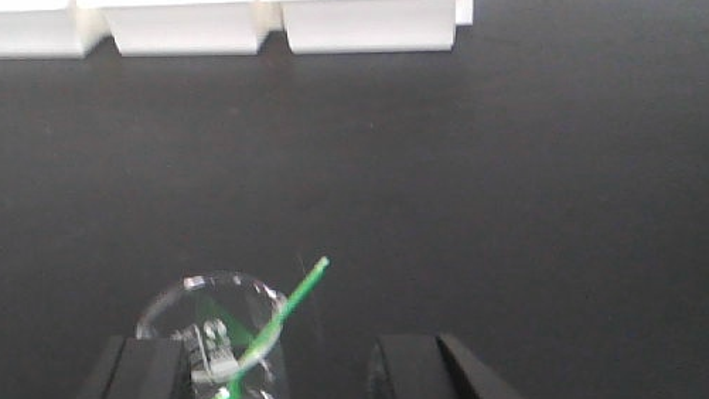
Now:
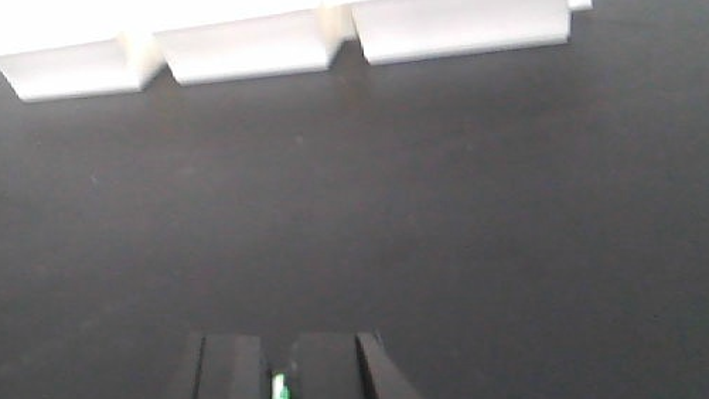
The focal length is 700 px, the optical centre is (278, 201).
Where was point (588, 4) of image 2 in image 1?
[469, 22]
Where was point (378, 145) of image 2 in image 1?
[298, 118]
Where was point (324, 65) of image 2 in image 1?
[254, 50]
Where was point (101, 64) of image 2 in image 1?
[48, 29]
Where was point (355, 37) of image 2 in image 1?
[282, 29]
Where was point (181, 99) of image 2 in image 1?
[123, 68]
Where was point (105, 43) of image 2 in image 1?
[55, 10]
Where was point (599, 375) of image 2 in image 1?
[450, 282]
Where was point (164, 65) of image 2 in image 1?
[108, 37]
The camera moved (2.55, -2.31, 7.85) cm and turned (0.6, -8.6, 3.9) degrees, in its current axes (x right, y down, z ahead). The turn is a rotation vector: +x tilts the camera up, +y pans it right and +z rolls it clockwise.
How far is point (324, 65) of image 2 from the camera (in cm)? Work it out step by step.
Match in image 1: (254, 50)
Lens distortion: small
Corrected for the turn = (254, 50) rotated by (-0.6, 8.6, -3.9) degrees = (349, 55)
Disparity in x = 349 − 324 = 25 px
Pixels from centre = 349 − 278 = 71 px
Depth = (focal length × move right − pixels from centre × move ahead) / disparity = (700 × 2.55 − 71 × 7.85) / 25 = (1785 − 557.35) / 25 = 1227.65 / 25 = 49.1 cm
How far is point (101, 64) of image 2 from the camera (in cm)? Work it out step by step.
Match in image 1: (48, 29)
Lens distortion: small
Corrected for the turn = (48, 29) rotated by (-0.6, 8.6, -3.9) degrees = (150, 55)
Disparity in x = 150 − 101 = 49 px
Pixels from centre = 150 − 278 = -128 px
Depth = (focal length × move right − pixels from centre × move ahead) / disparity = (700 × 2.55 − (-128) × 7.85) / 49 = (1785 − (-1004.8)) / 49 = 2789.8 / 49 = 56.9 cm
